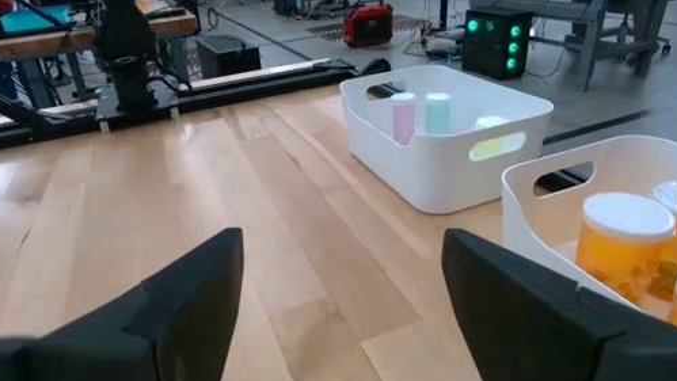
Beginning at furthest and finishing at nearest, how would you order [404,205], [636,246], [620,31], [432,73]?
[620,31] → [432,73] → [404,205] → [636,246]

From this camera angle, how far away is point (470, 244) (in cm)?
9.6

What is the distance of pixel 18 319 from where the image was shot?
0.31m

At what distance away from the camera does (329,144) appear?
56.4 cm

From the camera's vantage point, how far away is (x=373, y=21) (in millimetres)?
3497

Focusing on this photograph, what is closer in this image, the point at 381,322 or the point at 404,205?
the point at 381,322

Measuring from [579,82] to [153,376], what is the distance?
3.16 meters

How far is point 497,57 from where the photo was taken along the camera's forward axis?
114.94 inches

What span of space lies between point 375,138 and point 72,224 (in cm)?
31.7

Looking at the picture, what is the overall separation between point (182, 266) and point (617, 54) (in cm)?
338.0

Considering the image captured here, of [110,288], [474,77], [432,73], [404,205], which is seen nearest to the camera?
[110,288]

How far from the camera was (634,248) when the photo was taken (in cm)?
26.6

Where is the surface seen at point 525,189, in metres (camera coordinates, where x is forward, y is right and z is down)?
(0.323, 0.132, -0.001)

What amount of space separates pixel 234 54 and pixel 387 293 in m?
1.86

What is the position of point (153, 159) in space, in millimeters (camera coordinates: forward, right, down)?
(549, -238, -40)

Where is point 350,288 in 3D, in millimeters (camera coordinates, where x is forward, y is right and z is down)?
(331, 8, 72)

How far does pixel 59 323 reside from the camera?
1.003ft

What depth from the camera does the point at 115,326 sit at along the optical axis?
0.06 metres

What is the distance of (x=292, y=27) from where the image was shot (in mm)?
3905

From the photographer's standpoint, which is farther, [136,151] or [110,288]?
[136,151]

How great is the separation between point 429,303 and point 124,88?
0.56 meters

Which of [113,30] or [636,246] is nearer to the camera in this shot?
[636,246]

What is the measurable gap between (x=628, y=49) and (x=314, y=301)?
325.6 cm
